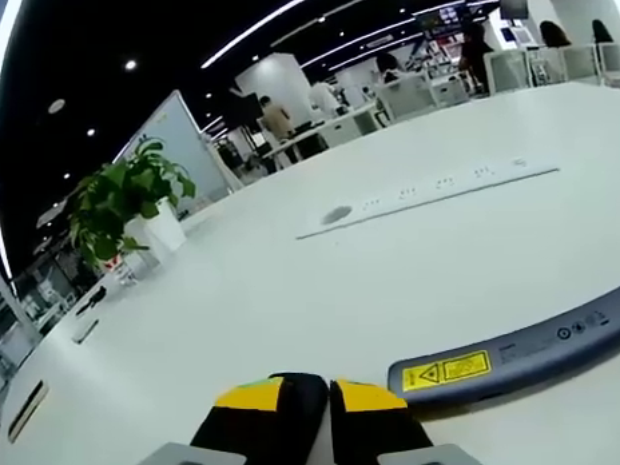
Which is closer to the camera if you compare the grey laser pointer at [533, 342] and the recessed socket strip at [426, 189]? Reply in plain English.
The grey laser pointer is nearer the lens.
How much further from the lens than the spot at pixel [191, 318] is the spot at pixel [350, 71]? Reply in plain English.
The spot at pixel [350, 71] sits 5239 mm further back.
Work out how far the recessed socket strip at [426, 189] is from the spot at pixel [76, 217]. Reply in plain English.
732 mm or so.
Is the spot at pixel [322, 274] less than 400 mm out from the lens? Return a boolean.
true
